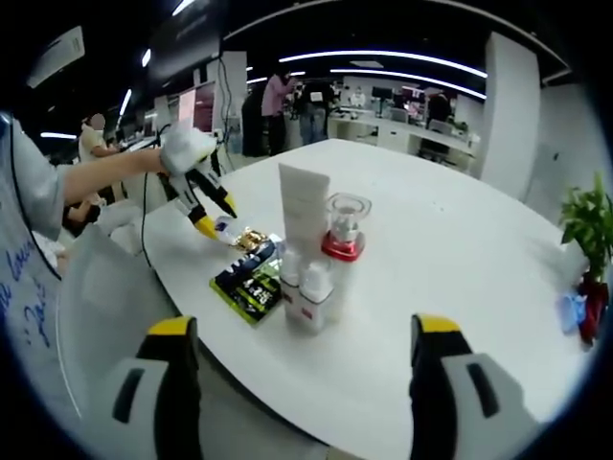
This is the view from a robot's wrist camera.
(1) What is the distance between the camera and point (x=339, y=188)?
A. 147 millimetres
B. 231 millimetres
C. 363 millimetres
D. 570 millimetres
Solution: D. 570 millimetres
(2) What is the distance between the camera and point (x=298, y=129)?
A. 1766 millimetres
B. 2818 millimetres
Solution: B. 2818 millimetres
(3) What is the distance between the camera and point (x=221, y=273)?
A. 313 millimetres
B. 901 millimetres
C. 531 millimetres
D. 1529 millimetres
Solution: A. 313 millimetres
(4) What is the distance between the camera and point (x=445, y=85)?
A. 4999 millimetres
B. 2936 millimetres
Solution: B. 2936 millimetres
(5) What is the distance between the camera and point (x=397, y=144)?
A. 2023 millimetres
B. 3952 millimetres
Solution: A. 2023 millimetres
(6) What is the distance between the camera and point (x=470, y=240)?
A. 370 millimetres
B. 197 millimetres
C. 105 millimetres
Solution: A. 370 millimetres
